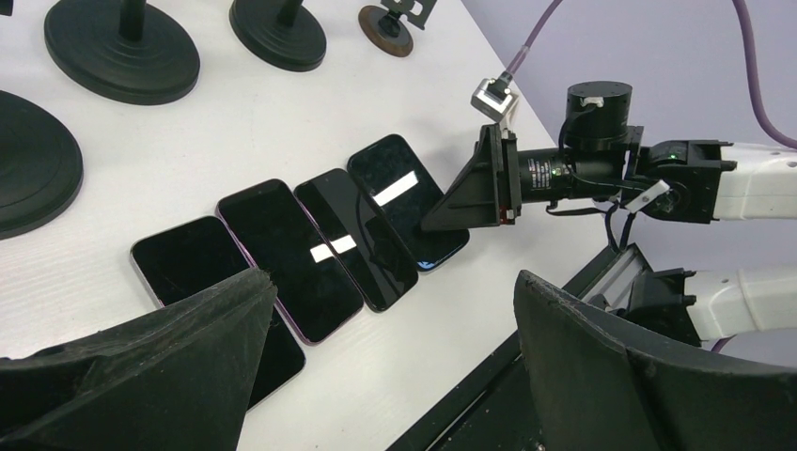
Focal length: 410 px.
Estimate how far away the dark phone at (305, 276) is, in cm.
36.2
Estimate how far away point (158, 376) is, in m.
0.082
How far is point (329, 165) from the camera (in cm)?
43.7
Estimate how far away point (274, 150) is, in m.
0.404
